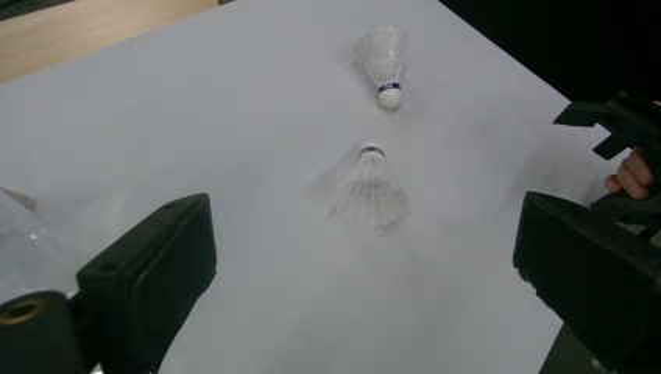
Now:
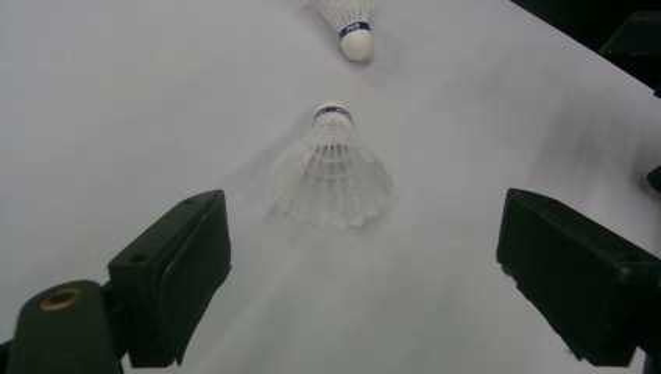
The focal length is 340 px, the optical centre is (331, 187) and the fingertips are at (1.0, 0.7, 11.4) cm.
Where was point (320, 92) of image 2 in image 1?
[362, 131]
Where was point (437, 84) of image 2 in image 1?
[446, 127]
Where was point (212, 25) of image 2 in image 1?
[289, 78]
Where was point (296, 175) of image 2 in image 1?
[347, 189]
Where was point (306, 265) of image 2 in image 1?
[350, 248]
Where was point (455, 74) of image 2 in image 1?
[460, 119]
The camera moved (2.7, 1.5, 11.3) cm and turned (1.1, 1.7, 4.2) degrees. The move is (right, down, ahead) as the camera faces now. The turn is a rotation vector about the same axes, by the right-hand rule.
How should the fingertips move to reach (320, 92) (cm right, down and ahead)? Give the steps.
Match in image 1: (362, 131)
Lens distortion: small
Without the rotation = (362, 131) rotated by (-1.1, -1.7, -4.2) degrees = (348, 136)
Shift in y = 136 - 92 = 44 px
Pixels from centre = 136 - 187 = -51 px
Depth = (focal length * move down - pixels from centre * move ahead) / shift = (340 * 1.5 - (-51) * 11.3) / 44 = (510 - (-576.3)) / 44 = 1086.3 / 44 = 24.7 cm
Right of the camera = (x - centre x) * depth / focal length = (320 - 331) * 24.7 / 340 = -0.8 cm
Down from the camera = (y - centre y) * depth / focal length = (92 - 187) * 24.7 / 340 = -6.9 cm
From the fingertips = (right, down, depth) - fingertips = (-0.8, -6.9, 24.7) - (1.0, 0.7, 11.4) = (-1.8, -7.6, 13.3) cm
If I closed now, would that point be between the fingertips? no
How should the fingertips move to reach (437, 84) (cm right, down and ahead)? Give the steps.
Match in image 1: (446, 127)
Lens distortion: small
Without the rotation = (446, 127) rotated by (-1.1, -1.7, -4.2) degrees = (430, 126)
Shift in y = 126 - 84 = 42 px
Pixels from centre = 126 - 187 = -61 px
Depth = (focal length * move down - pixels from centre * move ahead) / shift = (340 * 1.5 - (-61) * 11.3) / 42 = (510 - (-689.3)) / 42 = 1199.3 / 42 = 28.6 cm
Right of the camera = (x - centre x) * depth / focal length = (437 - 331) * 28.6 / 340 = 8.9 cm
Down from the camera = (y - centre y) * depth / focal length = (84 - 187) * 28.6 / 340 = -8.7 cm
From the fingertips = (right, down, depth) - fingertips = (8.9, -8.7, 28.6) - (1.0, 0.7, 11.4) = (7.9, -9.4, 17.2) cm
If I closed now, would that point be between the fingertips? no
